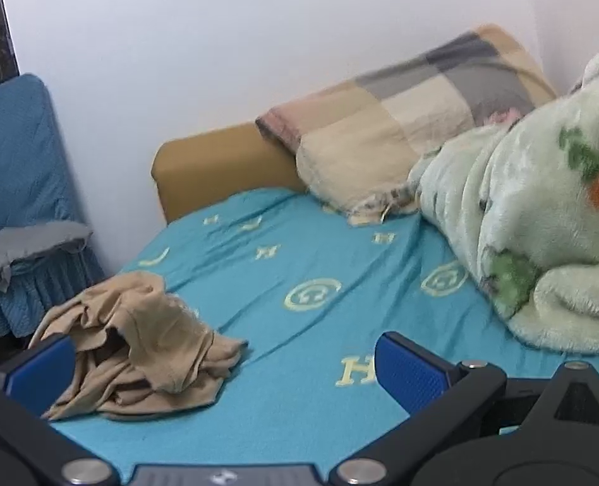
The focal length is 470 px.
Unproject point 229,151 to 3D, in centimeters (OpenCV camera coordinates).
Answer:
(-17.1, -22.5, 113.4)

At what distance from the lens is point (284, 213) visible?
0.962 meters

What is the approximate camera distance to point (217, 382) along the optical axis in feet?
1.466

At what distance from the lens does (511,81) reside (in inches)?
36.86

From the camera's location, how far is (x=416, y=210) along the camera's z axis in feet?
2.817

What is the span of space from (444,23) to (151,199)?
96.2 centimetres

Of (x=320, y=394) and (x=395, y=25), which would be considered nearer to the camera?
(x=320, y=394)

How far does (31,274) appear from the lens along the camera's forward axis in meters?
1.047

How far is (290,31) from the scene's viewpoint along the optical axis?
3.737ft

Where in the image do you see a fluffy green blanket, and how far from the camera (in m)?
(598, 226), 0.370 m

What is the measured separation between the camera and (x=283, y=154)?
43.25 inches

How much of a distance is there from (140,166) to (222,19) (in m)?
0.489

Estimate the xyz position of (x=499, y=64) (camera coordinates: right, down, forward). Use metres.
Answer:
(0.469, -0.396, 0.950)

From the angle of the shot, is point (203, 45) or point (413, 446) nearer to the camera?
point (413, 446)

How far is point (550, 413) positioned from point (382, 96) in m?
0.982

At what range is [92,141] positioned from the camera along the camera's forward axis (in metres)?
1.296

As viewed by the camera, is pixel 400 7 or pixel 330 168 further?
pixel 400 7

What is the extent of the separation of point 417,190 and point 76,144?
104.9 cm
